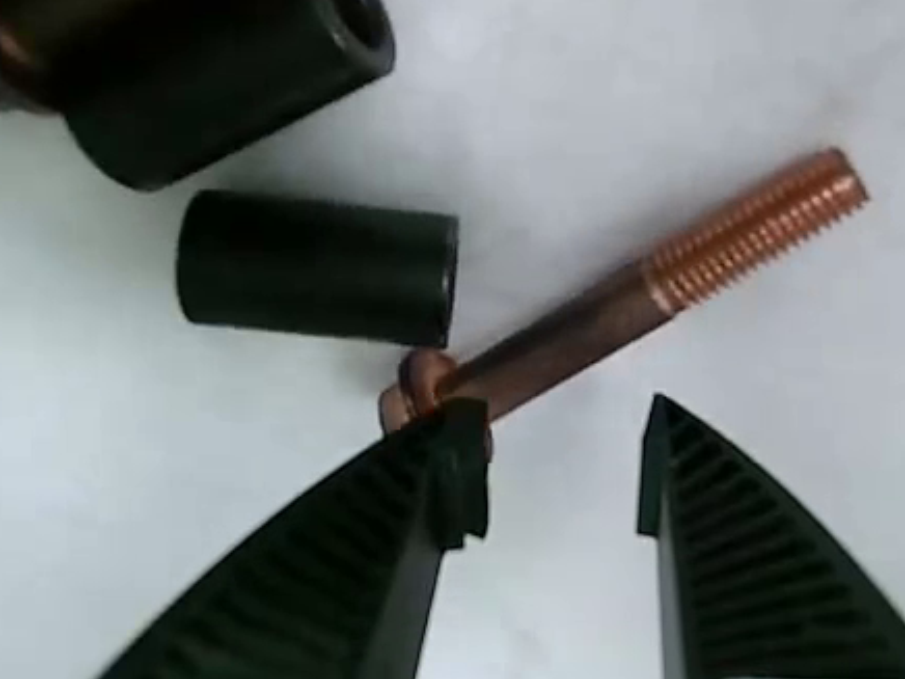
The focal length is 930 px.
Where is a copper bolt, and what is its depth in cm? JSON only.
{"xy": [640, 293], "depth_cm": 13.5}
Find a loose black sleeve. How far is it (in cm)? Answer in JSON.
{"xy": [318, 270], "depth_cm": 12.2}
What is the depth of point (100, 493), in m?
0.175
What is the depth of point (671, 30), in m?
0.119
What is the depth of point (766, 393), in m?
0.156
